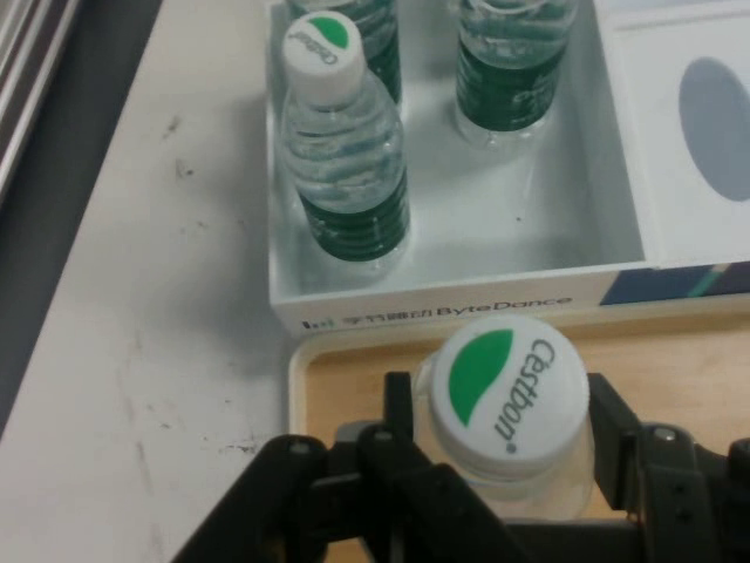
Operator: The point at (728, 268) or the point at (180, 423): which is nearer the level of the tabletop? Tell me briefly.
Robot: The point at (180, 423) is lower.
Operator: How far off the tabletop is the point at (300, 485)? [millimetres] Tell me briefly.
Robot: It's 285mm up.
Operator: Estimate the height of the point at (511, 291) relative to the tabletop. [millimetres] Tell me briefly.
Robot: It's 54mm up.
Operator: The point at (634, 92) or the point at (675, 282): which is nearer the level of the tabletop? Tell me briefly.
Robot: It's the point at (675, 282).
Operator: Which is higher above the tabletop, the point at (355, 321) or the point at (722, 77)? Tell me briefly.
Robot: The point at (722, 77) is higher.
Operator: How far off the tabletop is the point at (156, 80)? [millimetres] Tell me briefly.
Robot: Its height is 0mm.
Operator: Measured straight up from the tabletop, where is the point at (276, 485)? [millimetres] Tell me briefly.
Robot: It's 289mm up.
